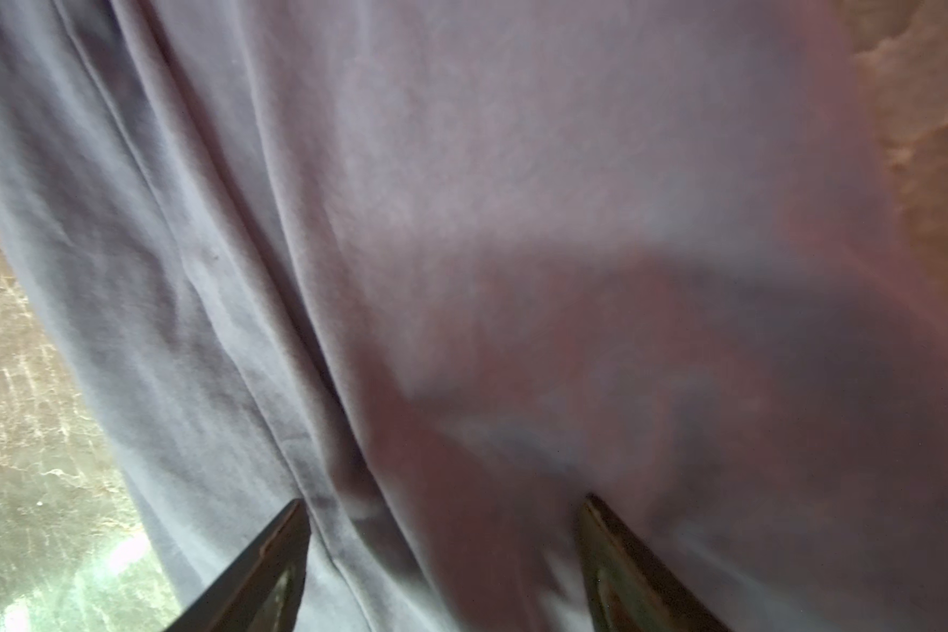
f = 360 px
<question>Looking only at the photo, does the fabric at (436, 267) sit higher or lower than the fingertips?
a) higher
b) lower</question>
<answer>a</answer>
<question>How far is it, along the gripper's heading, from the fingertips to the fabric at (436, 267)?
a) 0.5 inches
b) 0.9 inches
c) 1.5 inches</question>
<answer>b</answer>
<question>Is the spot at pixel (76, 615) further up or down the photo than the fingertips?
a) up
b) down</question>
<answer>b</answer>
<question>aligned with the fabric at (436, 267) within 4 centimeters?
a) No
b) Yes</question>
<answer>a</answer>
